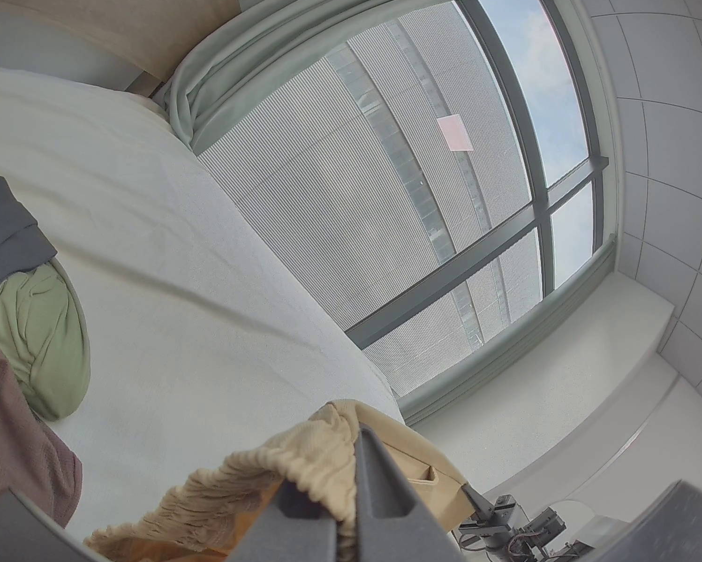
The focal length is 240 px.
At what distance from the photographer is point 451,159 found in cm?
120.2

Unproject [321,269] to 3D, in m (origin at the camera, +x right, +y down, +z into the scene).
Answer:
(-0.155, -0.065, 1.298)

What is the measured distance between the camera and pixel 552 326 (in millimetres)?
1777

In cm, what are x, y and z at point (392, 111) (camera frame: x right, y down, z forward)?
(20.2, -80.2, 102.2)

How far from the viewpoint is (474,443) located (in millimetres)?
1545

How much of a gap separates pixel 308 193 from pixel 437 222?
0.742 metres

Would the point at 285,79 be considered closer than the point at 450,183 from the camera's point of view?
Yes

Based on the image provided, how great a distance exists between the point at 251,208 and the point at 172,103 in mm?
555

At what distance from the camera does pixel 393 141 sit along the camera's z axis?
1.090m

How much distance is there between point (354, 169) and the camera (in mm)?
1111

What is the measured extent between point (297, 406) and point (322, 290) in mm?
929

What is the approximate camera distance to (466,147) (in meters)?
1.186

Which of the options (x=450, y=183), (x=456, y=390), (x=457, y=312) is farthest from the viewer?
(x=456, y=390)

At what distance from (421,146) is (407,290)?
0.830m

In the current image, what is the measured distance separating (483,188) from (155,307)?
1.617 m

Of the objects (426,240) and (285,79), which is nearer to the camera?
(285,79)

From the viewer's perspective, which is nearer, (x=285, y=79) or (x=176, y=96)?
(x=176, y=96)

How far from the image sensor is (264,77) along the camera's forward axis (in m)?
0.710

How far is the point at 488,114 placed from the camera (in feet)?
3.694

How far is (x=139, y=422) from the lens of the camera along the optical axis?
0.168m

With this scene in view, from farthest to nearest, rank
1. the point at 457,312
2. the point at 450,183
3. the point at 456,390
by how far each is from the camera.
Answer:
the point at 456,390, the point at 457,312, the point at 450,183

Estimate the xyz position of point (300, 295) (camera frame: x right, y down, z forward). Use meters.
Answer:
(-0.215, 0.060, 1.019)

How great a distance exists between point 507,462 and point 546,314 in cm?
119.0
